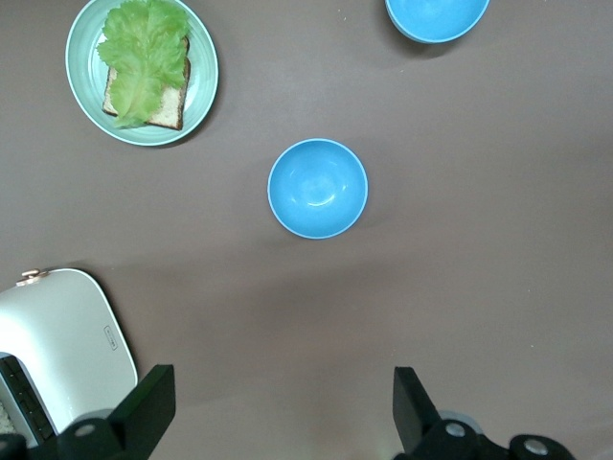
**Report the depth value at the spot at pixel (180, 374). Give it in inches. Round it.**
Approximately 24 inches.

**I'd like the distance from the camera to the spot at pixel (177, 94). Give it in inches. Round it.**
20 inches or so.

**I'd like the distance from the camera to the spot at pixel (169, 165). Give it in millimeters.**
Looks like 543 millimeters.

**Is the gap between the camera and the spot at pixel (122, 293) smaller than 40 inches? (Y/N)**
Y

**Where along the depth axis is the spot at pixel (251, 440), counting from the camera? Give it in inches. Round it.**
That's 25 inches.

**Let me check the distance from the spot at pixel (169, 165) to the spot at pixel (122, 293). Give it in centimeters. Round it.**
22 centimeters or so.

